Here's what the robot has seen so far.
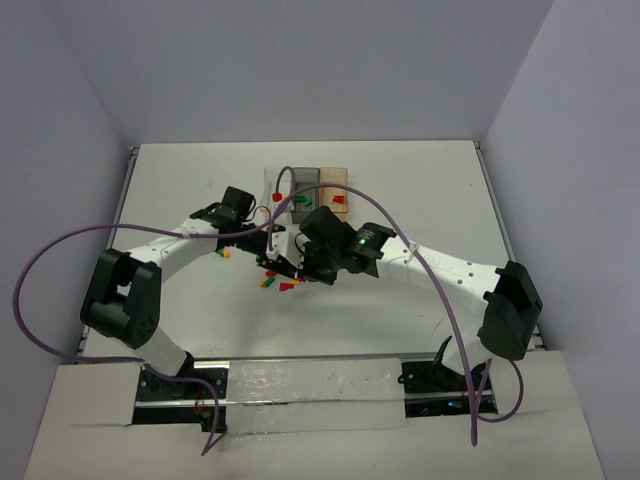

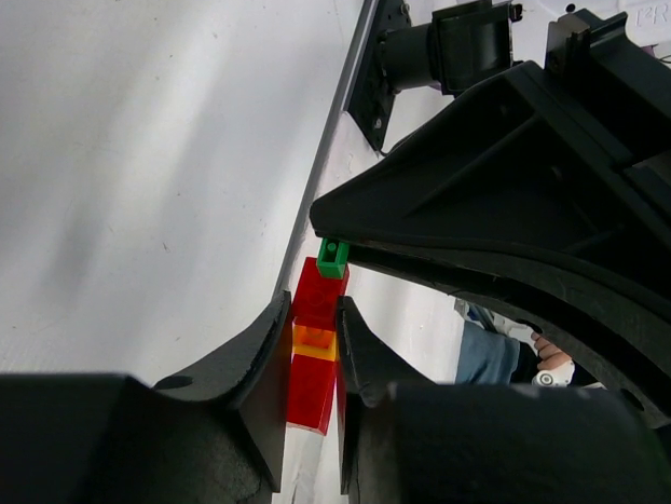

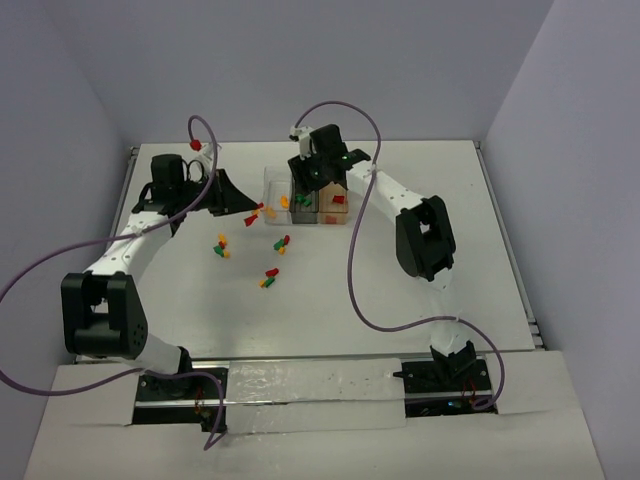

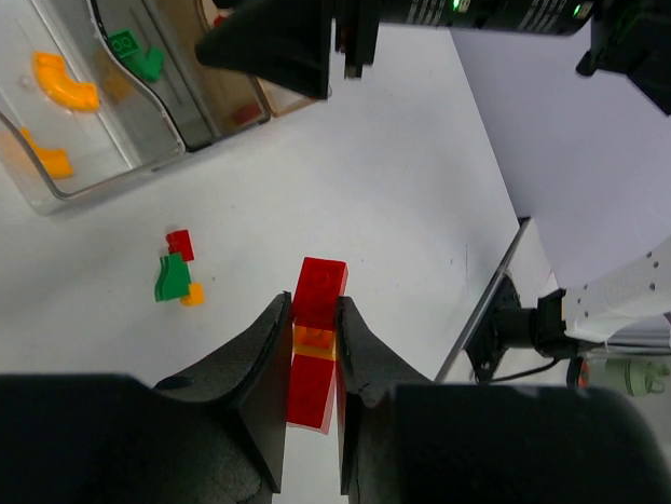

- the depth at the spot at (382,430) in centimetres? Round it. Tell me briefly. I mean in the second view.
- 4 cm.
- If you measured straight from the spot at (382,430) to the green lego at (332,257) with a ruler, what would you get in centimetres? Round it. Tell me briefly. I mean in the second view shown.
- approx 11 cm
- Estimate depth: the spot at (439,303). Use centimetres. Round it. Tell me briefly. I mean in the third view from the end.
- About 73 cm from the camera.
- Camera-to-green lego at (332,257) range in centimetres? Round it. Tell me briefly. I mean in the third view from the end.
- Maybe 15 cm.
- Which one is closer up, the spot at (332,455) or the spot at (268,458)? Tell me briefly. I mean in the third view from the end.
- Should be the spot at (268,458).
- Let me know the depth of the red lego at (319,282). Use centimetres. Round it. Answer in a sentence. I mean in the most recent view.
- I'd estimate 15 cm.
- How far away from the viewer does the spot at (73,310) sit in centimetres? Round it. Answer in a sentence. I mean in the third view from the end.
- I'd say 21 cm.
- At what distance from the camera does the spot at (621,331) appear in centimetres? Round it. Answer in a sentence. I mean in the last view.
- Its depth is about 85 cm.
